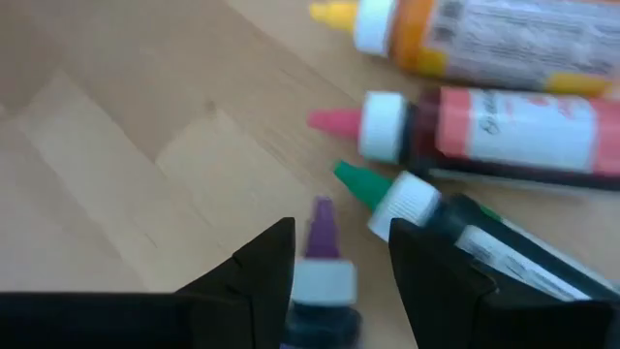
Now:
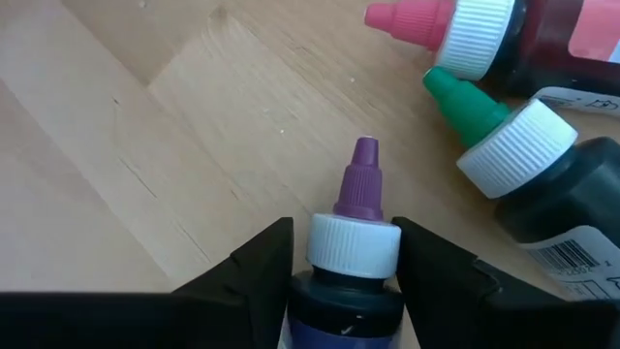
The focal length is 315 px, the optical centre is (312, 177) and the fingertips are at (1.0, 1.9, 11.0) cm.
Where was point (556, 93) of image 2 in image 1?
[437, 171]
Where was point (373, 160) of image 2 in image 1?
[330, 216]
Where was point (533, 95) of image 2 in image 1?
[425, 172]
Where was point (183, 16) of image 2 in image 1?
[183, 108]
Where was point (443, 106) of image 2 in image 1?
[351, 188]
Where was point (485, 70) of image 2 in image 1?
[392, 159]
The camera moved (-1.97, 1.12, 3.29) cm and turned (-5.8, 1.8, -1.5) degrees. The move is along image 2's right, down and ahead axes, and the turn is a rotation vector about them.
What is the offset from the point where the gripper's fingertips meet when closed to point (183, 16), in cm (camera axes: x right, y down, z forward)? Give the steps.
In image 1: (183, 108)
Lens distortion: small
Without the rotation = (183, 108) rotated by (5.8, -1.8, 1.5) degrees = (170, 69)
Parallax in y = 69 - 16 = 53 px
Pixels from centre = 69 - 177 = -108 px
Depth = (focal length · move down - pixels from centre · move ahead) / parallax = (315 · 1.12 - (-108) · 3.29) / 53 = (352.8 - (-355.32)) / 53 = 708.12 / 53 = 13.4 cm
Right of the camera = (x - centre x) · depth / focal length = (183 - 312) · 13.4 / 315 = -5.5 cm
Down from the camera = (y - centre y) · depth / focal length = (16 - 177) · 13.4 / 315 = -6.8 cm
From the fingertips = (right, down, depth) - fingertips = (-5.5, -6.8, 13.4) - (1.0, 1.9, 11.0) = (-6.5, -8.7, 2.4) cm
If I closed now, would that point be between the fingertips? no
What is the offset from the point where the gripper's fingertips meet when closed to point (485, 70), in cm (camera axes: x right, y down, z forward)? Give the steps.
In image 1: (392, 159)
Lens distortion: small
Without the rotation = (392, 159) rotated by (5.8, -1.8, 1.5) degrees = (383, 129)
Parallax in x = 383 - 485 = -102 px
Pixels from centre = 383 - 312 = 71 px
Depth = (focal length · move right - pixels from centre · move ahead) / parallax = (315 · (-1.97) - 71 · 3.29) / (-102) = (-620.55 - 233.59) / (-102) = -854.14 / (-102) = 8.4 cm
Right of the camera = (x - centre x) · depth / focal length = (485 - 312) · 8.4 / 315 = 4.6 cm
Down from the camera = (y - centre y) · depth / focal length = (70 - 177) · 8.4 / 315 = -2.9 cm
From the fingertips = (right, down, depth) - fingertips = (4.6, -2.9, 8.4) - (1.0, 1.9, 11.0) = (3.6, -4.8, -2.6) cm
If I closed now, would that point be between the fingertips? no
